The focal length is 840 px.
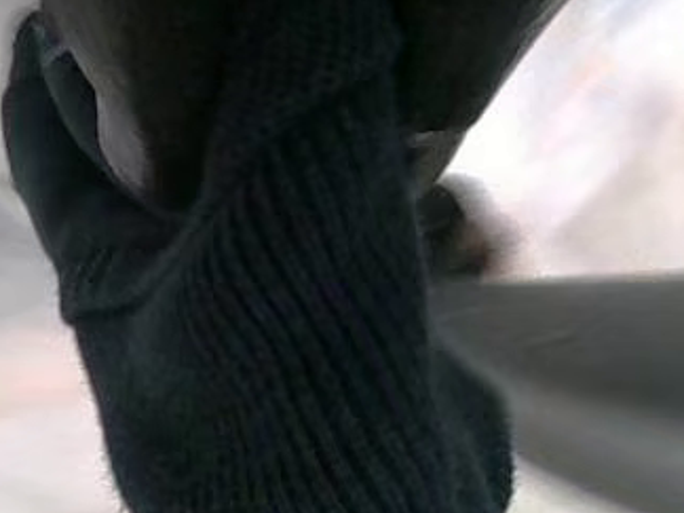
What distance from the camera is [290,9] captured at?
0.058 metres

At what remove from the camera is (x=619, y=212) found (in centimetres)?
92.0

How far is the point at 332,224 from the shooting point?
0.187 feet

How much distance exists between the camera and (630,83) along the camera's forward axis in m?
0.880

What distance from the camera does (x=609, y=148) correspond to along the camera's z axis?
891 mm

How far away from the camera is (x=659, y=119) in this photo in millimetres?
908

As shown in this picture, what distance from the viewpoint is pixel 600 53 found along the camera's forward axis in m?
0.855

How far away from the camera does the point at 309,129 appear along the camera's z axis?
5.7 cm

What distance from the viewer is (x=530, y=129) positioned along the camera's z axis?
0.845m
